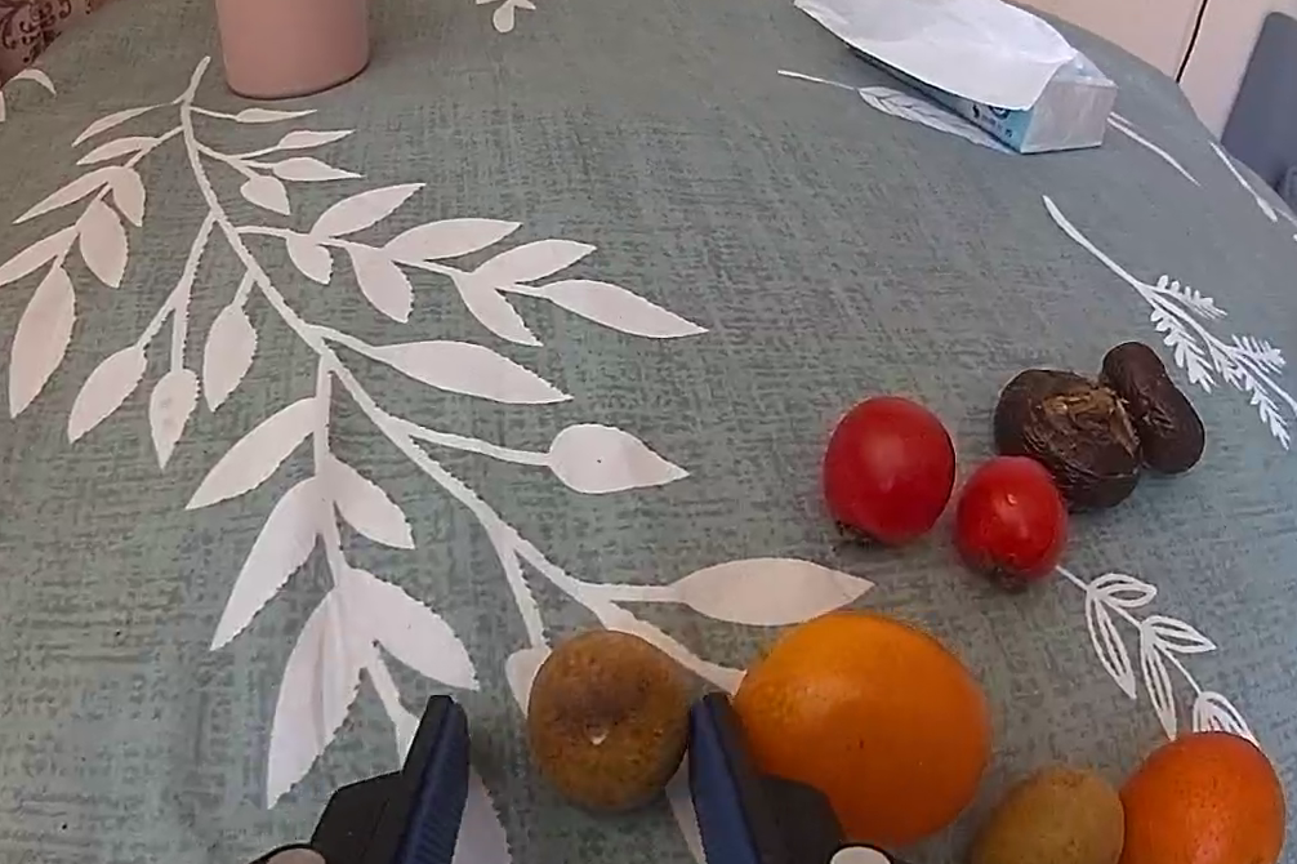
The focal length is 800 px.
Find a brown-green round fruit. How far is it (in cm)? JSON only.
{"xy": [609, 722], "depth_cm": 11.1}
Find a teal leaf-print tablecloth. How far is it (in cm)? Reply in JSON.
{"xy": [200, 697], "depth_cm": 12.7}
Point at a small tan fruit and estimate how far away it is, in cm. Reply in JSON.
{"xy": [1047, 838], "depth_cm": 10.2}
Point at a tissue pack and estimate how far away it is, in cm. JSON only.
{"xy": [961, 49], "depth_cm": 27.3}
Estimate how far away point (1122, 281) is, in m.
0.240
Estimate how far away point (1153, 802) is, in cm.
10.2
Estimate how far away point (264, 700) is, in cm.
12.8
